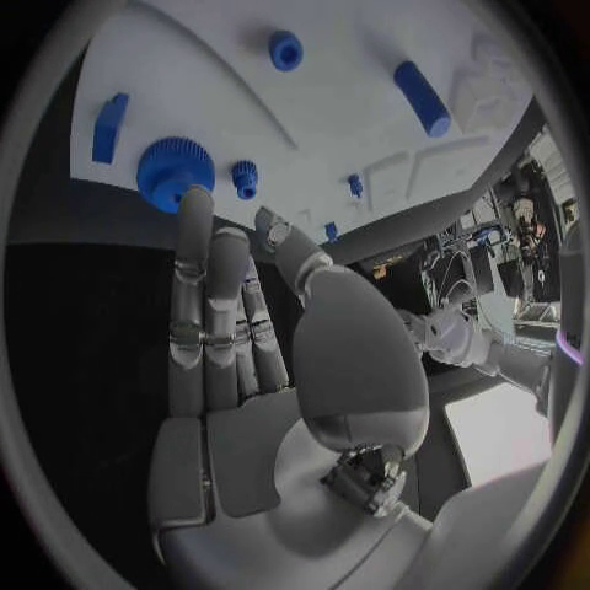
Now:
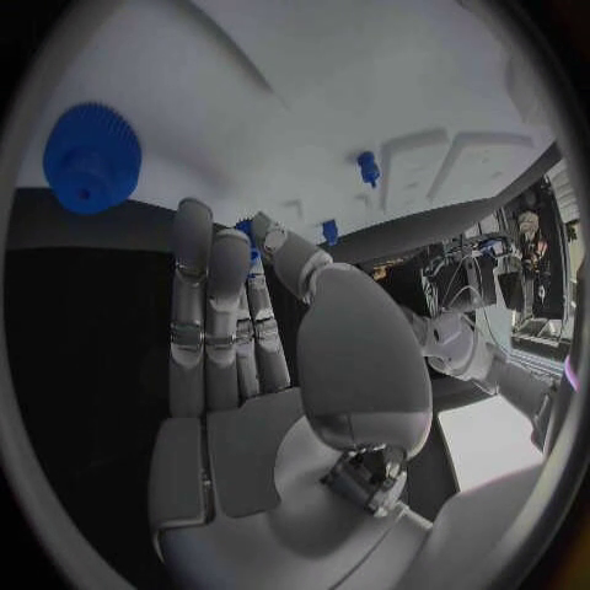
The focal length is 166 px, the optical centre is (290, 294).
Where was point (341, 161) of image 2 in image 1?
[335, 182]
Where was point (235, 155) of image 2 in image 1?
[270, 182]
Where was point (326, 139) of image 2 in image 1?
[326, 170]
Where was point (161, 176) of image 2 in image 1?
[217, 193]
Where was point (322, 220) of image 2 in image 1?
[325, 223]
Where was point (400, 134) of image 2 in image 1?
[374, 161]
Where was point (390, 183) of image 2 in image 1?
[372, 193]
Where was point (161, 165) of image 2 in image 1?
[220, 186]
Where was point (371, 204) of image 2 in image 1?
[361, 208]
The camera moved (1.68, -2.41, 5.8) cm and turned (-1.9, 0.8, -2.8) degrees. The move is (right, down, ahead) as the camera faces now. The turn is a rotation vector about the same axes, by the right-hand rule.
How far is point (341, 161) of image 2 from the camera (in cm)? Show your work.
In image 1: (335, 182)
Lens distortion: too large to triangulate
Depth ≈ 10.6 cm
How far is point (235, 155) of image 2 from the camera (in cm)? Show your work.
In image 1: (270, 182)
Lens distortion: too large to triangulate
Depth ≈ 8.6 cm
